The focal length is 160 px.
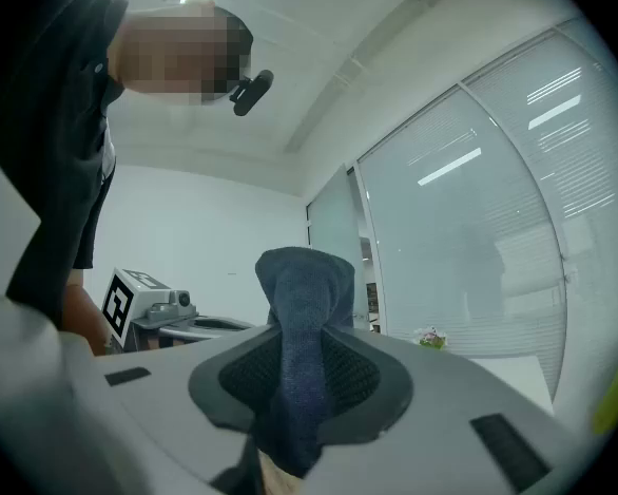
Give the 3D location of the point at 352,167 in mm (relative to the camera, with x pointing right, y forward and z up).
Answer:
(427, 1410, 768)

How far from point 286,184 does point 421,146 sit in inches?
66.44

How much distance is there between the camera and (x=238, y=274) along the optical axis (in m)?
1.487

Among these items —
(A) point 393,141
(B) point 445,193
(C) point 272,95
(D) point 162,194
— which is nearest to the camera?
(B) point 445,193

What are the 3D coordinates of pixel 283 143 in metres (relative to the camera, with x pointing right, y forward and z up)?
(-0.384, 2.149, 1.603)

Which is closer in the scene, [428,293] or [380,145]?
[428,293]

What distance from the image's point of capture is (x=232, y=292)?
1.416 meters

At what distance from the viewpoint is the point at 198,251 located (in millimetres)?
1330

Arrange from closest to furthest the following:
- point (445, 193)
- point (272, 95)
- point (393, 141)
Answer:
1. point (445, 193)
2. point (393, 141)
3. point (272, 95)

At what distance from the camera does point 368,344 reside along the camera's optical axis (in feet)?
0.228

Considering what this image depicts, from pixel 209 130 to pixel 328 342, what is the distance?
2.759m

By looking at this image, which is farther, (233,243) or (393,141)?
(233,243)

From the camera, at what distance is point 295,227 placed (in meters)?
1.951

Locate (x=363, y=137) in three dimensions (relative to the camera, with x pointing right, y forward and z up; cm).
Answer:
(52.5, 129.0, 103.3)

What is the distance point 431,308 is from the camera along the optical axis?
2.553ft

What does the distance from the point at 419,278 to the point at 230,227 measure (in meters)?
1.683

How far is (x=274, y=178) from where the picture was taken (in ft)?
6.725

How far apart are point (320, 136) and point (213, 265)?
6.847 feet

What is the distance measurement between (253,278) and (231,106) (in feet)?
7.335

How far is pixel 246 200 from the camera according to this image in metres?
1.690

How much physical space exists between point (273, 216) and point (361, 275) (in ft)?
3.948

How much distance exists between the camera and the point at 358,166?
4.441ft

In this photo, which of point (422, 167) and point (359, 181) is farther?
point (359, 181)
